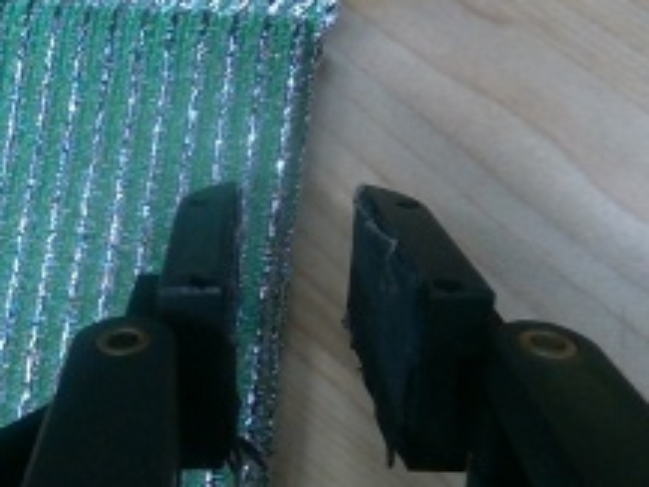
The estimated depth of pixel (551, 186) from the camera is 14 cm.
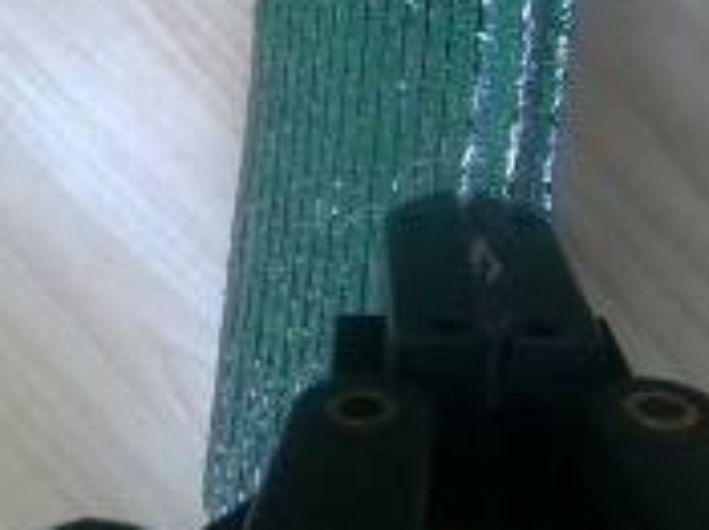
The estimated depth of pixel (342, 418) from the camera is 7 cm.
